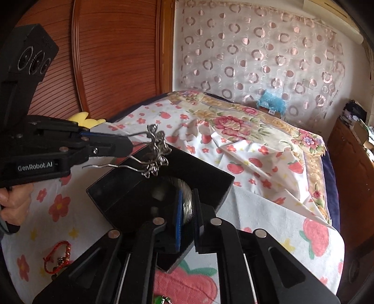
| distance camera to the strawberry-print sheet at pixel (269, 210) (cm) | 18 |
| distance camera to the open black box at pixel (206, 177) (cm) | 18 |
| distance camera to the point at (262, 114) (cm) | 106 |
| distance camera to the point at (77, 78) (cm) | 54 |
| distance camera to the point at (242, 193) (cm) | 21 |
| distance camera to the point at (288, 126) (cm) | 94 |
